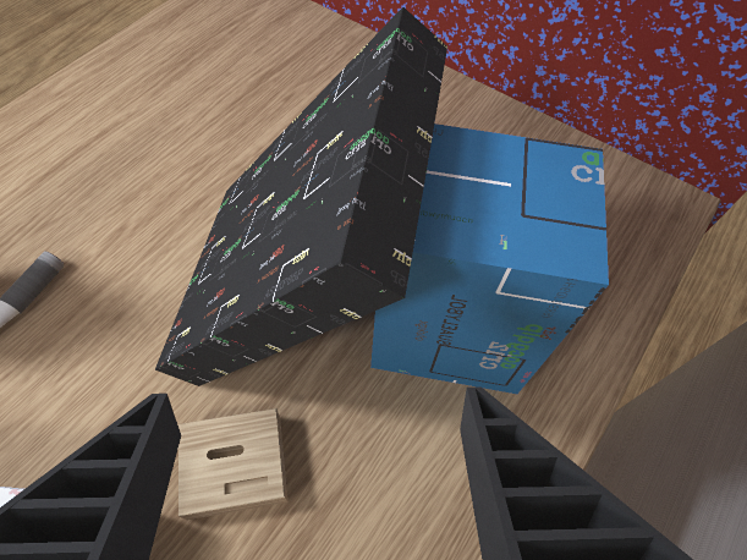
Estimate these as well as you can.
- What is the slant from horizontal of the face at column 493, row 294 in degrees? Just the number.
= 90
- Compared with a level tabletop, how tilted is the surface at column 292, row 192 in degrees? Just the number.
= 54
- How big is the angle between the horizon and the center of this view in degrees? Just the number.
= 60
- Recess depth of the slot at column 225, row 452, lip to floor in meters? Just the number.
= 0.01
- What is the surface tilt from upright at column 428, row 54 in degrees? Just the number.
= 54
